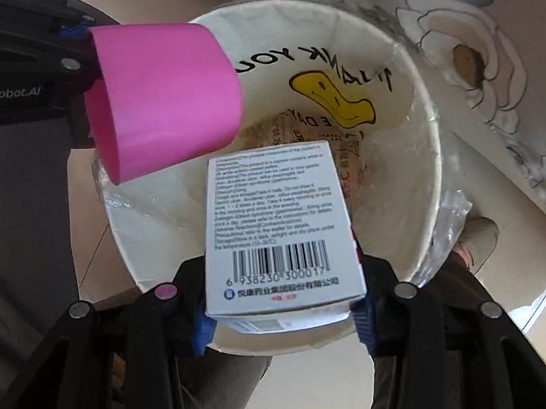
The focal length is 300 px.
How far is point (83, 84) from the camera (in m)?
0.079
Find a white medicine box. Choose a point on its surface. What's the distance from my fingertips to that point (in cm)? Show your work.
Where the fingertips would meet: pixel (286, 245), depth: about 12.9 cm
White medicine box: pixel (281, 234), depth: about 8.3 cm
Forward = object depth - fingertip depth = 8.3 - 12.9 = -4.6 cm
Right of the fingertips: about -0.2 cm
Down from the fingertips: about -1.6 cm
Distance = sqrt(forward^2 + right^2 + down^2) = sqrt((-4.6)^2 + (-0.2)^2 + (-1.6)^2) = 4.9 cm
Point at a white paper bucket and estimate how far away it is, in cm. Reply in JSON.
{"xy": [426, 185], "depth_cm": 16.5}
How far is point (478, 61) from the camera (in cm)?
12.3
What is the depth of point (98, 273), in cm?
67.5
